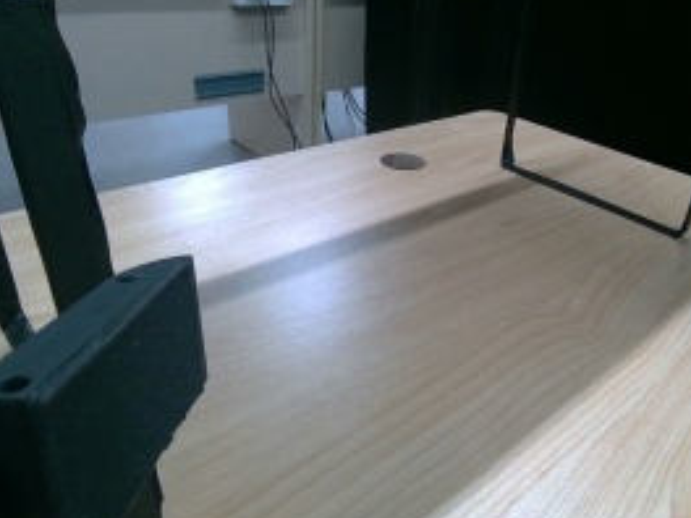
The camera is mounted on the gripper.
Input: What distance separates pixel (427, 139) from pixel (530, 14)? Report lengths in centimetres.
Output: 24.7 centimetres.
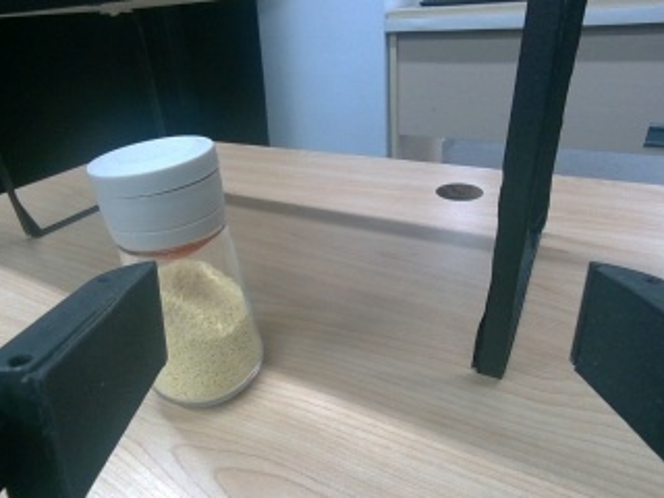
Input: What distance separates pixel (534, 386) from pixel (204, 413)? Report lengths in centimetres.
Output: 22.4 centimetres.
